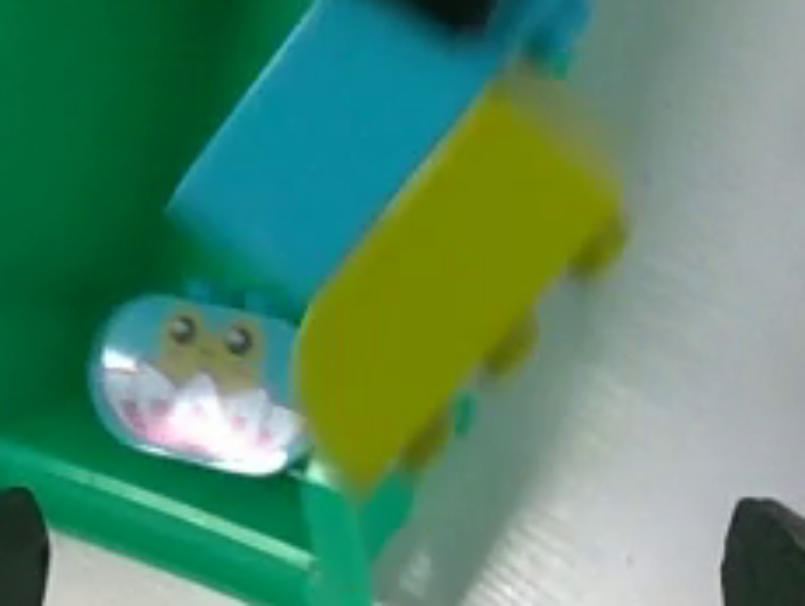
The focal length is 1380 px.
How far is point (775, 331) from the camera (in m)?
0.318
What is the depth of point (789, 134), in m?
0.319
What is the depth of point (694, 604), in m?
0.322
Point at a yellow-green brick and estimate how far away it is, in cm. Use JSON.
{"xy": [453, 271], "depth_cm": 14.8}
